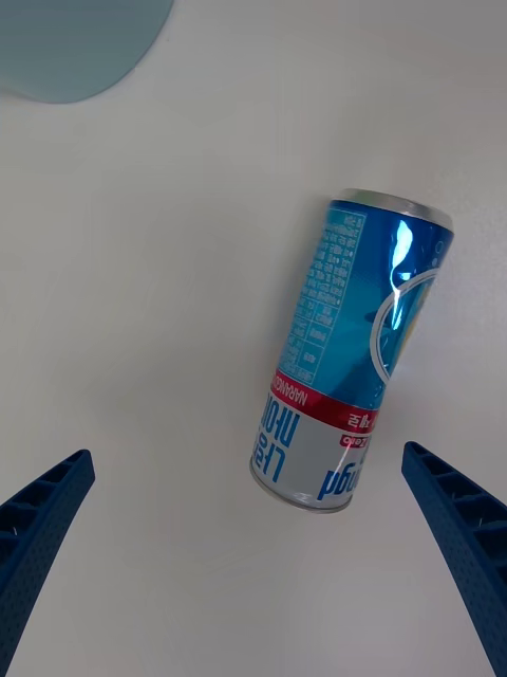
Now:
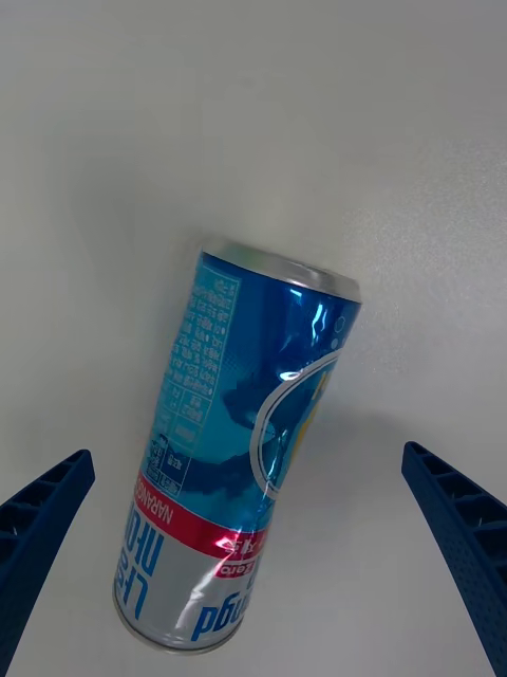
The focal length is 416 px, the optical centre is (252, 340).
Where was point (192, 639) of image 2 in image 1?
[318, 498]
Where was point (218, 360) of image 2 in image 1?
[345, 276]
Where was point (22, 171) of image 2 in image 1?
[179, 156]
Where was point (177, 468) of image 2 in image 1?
[312, 361]
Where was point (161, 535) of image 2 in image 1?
[297, 415]
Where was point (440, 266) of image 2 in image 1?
out of view
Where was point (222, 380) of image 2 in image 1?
[349, 291]
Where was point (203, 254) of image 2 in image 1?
[332, 202]
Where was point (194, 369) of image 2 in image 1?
[326, 286]
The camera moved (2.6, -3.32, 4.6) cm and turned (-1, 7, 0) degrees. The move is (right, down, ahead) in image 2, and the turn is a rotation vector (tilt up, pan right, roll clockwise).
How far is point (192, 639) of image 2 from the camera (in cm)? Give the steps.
Same point in image 1: (318, 498)
Lens distortion: small
Without the rotation = (318, 498) rotated by (1, -7, 0) degrees = (266, 488)
Disparity in y = 488 - 639 = -151 px
Pixels from centre = 488 - 340 = 148 px
Depth = (focal length * move down - pixels from centre * move ahead) / disparity = (416 * (-3.32) - 148 * 4.6) / (-151) = (-1381.12 - 680.8) / (-151) = -2061.92 / (-151) = 13.7 cm
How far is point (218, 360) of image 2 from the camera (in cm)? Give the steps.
Same point in image 1: (345, 276)
Lens distortion: small
Without the rotation = (345, 276) rotated by (1, -7, 0) degrees = (293, 270)
Disparity in y = 270 - 360 = -90 px
Pixels from centre = 270 - 340 = -70 px
Depth = (focal length * move down - pixels from centre * move ahead) / disparity = (416 * (-3.32) - (-70) * 4.6) / (-90) = (-1381.12 - (-322)) / (-90) = -1059.12 / (-90) = 11.8 cm
